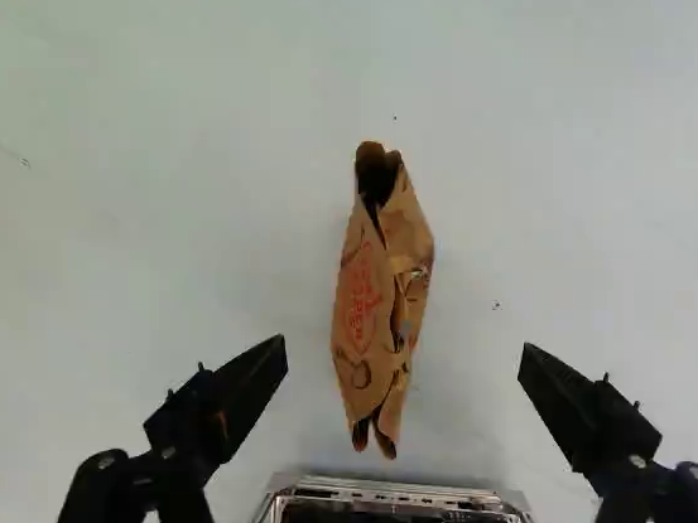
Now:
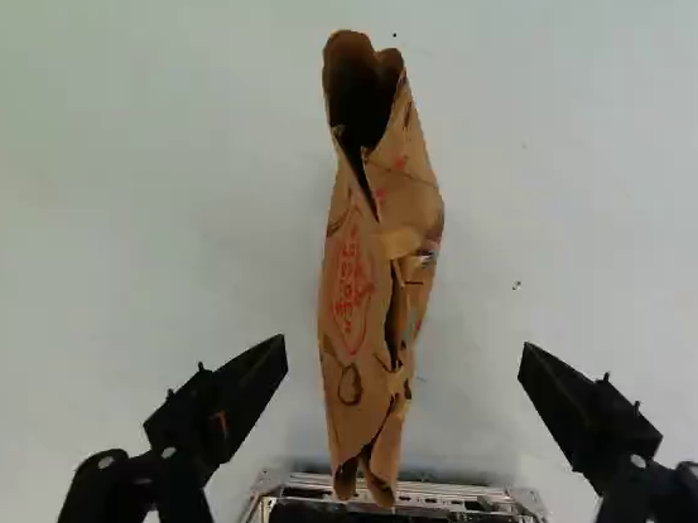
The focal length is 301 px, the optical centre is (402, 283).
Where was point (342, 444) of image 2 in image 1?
[357, 408]
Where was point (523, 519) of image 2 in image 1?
[510, 519]
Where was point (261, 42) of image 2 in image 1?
[296, 121]
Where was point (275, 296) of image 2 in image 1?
[296, 316]
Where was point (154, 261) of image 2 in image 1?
[197, 286]
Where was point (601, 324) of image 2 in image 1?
[569, 340]
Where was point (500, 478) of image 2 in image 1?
[488, 482]
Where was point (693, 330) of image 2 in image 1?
[648, 345]
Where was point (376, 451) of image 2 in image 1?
[383, 414]
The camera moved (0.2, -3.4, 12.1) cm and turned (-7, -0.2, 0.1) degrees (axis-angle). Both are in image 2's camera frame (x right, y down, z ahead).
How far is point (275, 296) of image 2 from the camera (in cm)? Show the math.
In image 1: (296, 316)
Lens distortion: small
Corrected for the turn = (296, 316) rotated by (7, 0.2, -0.1) degrees = (298, 279)
Shift in x = 298 - 275 = 23 px
Pixels from centre = 298 - 402 = -104 px
Depth = (focal length × move right - pixels from centre × move ahead) / shift = (301 × 0.2 - (-104) × 12.1) / 23 = (60.2 - (-1258.4)) / 23 = 1318.6 / 23 = 57.3 cm
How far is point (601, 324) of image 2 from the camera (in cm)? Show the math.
In image 1: (569, 340)
Lens distortion: small
Corrected for the turn = (569, 340) rotated by (7, 0.2, -0.1) degrees = (568, 302)
Shift in x = 568 - 601 = -33 px
Pixels from centre = 568 - 402 = 166 px
Depth = (focal length × move right - pixels from centre × move ahead) / shift = (301 × 0.2 - 166 × 12.1) / (-33) = (60.2 - 2008.6) / (-33) = -1948.4 / (-33) = 59.0 cm
